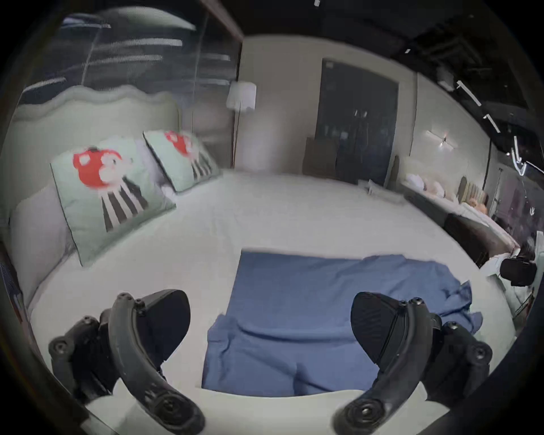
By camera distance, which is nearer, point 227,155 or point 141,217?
point 141,217

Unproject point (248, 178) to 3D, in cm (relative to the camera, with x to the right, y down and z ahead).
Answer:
(-15.3, -24.5, 99.3)

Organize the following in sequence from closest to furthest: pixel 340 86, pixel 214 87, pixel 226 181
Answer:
pixel 226 181 < pixel 214 87 < pixel 340 86

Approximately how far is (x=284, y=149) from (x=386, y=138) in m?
1.86

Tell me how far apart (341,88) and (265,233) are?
2.83 metres

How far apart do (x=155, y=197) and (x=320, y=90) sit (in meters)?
2.75

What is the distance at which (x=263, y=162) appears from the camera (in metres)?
2.61

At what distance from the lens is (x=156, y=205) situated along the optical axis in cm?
47.6

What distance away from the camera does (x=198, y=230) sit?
45.1cm

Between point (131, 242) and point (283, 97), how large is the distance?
107.29 inches

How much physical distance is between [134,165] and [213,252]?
46.2 cm

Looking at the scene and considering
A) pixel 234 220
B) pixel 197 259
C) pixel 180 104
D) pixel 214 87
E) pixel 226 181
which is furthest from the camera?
pixel 214 87

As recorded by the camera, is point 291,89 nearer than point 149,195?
No

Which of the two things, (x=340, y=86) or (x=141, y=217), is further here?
(x=340, y=86)

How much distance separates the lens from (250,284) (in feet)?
0.98

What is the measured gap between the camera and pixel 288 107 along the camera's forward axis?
2183mm

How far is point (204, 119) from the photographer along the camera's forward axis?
62.34 inches

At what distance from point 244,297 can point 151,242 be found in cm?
31.6

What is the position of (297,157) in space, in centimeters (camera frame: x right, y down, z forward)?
(41.2, -99.7, 253.2)

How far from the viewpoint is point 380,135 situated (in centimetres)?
214.7

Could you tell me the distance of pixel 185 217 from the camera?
1.670 ft

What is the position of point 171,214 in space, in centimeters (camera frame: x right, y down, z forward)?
(-37.1, -1.0, 51.7)

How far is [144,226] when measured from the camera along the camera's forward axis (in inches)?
16.81
